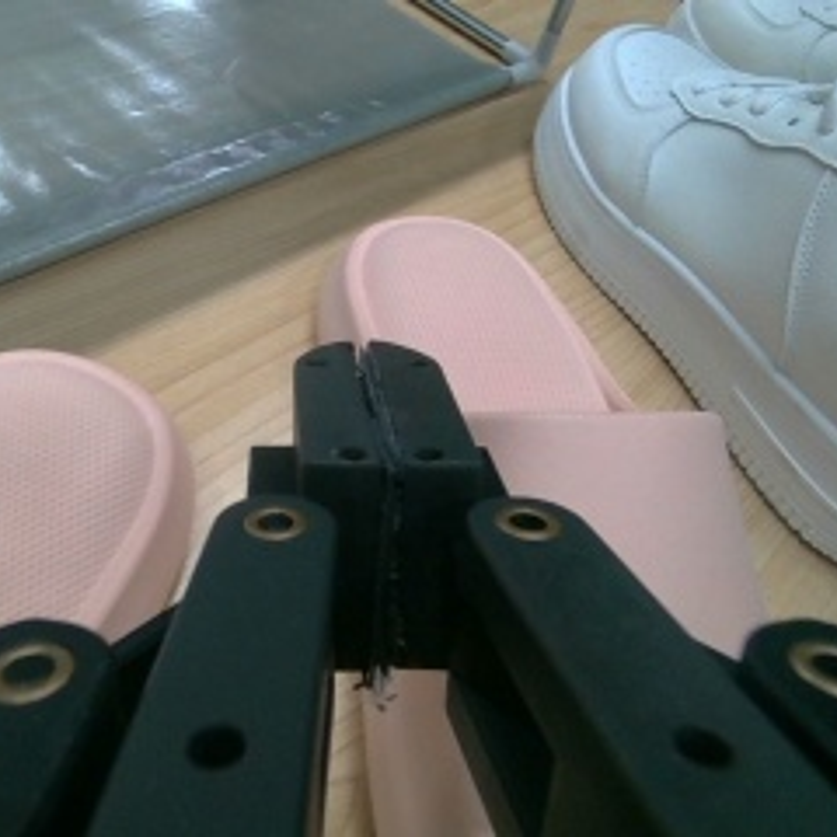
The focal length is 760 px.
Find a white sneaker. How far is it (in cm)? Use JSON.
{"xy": [807, 221], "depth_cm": 24.2}
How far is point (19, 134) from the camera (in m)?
0.316
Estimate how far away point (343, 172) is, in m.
0.341
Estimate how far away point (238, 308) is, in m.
0.279
